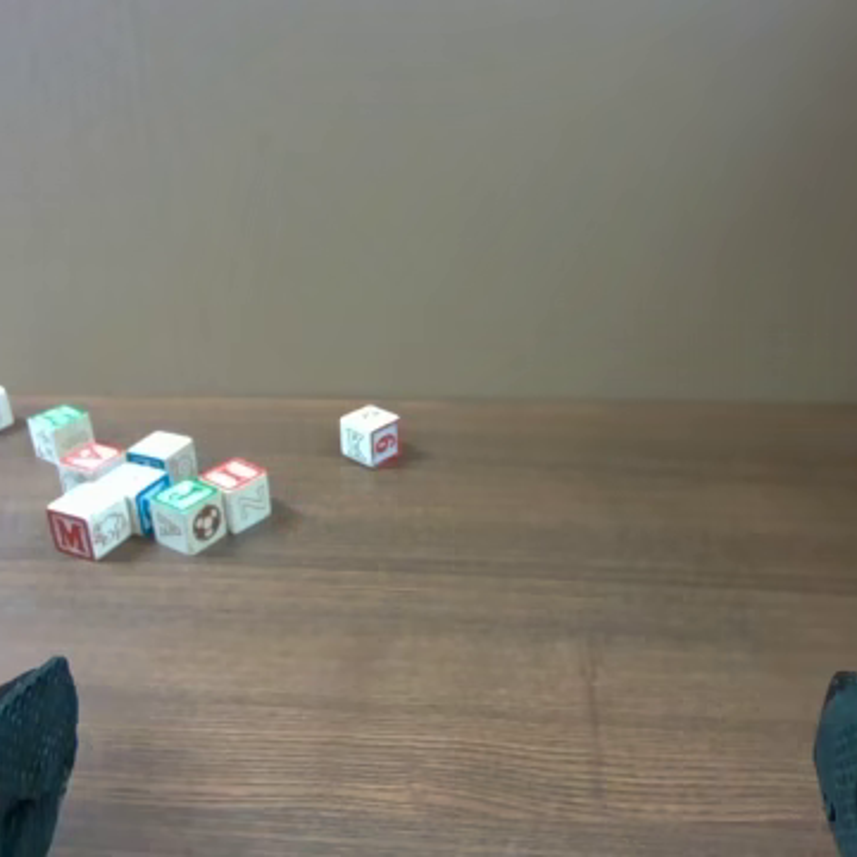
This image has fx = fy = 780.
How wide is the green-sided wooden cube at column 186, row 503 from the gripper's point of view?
To fit around the green-sided wooden cube at column 186, row 503, the fingers should spread 3.9 cm.
